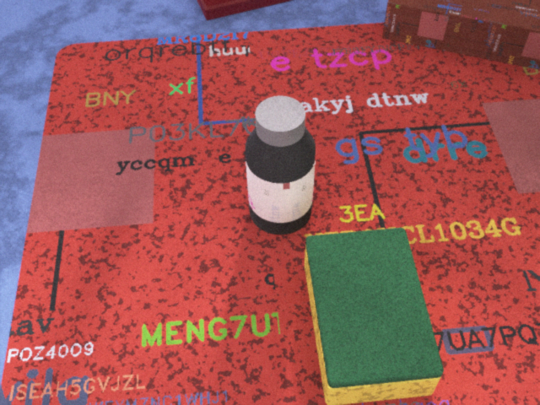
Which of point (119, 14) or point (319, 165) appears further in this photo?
point (119, 14)

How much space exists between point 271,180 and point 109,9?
1.003 ft

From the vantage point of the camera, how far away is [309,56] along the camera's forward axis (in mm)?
563

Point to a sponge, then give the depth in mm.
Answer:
(369, 317), 375 mm

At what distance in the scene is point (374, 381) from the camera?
1.158 feet

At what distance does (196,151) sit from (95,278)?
4.98 inches

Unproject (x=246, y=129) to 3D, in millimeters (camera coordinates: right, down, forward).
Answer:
(-18, -58, 512)

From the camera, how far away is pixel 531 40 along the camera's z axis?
0.529m

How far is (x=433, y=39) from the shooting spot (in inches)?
22.01

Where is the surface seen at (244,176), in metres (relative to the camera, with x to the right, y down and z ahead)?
(-0.019, -0.019, 0.483)

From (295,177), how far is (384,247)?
70 millimetres

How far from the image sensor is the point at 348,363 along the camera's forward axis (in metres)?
0.358

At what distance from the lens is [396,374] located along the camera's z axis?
0.354 metres

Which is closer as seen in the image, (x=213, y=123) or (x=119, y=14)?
(x=213, y=123)

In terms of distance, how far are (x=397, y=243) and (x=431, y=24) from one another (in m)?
0.234

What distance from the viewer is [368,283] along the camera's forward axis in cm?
38.8

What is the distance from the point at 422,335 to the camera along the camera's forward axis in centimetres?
36.7
